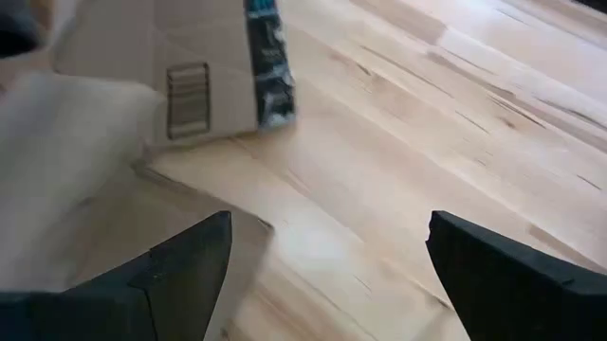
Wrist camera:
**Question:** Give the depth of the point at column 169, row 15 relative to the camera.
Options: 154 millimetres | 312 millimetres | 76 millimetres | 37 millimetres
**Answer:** 312 millimetres

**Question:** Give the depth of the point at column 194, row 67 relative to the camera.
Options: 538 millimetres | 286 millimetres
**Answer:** 286 millimetres

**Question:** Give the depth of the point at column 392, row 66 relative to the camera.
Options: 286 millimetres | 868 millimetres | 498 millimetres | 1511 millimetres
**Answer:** 286 millimetres

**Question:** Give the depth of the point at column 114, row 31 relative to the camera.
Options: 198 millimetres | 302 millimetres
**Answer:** 302 millimetres

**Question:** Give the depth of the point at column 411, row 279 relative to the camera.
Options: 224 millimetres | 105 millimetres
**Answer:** 224 millimetres

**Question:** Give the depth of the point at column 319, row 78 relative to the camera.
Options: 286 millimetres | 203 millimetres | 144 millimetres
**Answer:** 286 millimetres

